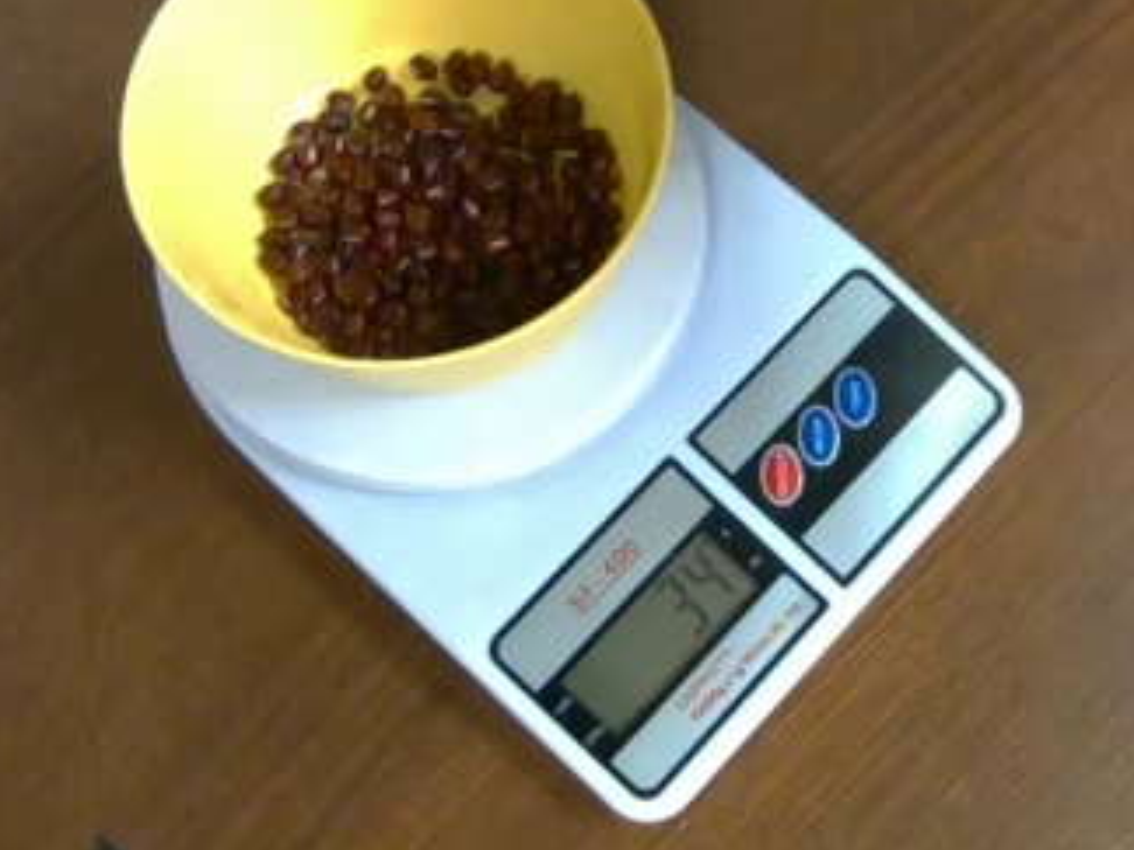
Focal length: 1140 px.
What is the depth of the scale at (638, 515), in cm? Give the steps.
Real size ≈ 15.1 cm
Edges: (383, 585), (765, 166)
Size in pixels = √((765 - 383)² + (585 - 166)²) = 567 px
Depth = focal length × real size / size in pixels = 1140 × 15.1 / 567 = 30.4 cm
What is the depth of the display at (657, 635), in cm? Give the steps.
Real size ≈ 5.2 cm
Edges: (588, 709), (730, 559)
Size in pixels = √((730 - 588)² + (709 - 559)²) = 207 px
Depth = focal length × real size / size in pixels = 1140 × 5.2 / 207 = 28.6 cm
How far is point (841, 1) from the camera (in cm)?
35.1
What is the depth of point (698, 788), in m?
0.28
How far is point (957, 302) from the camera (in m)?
0.33
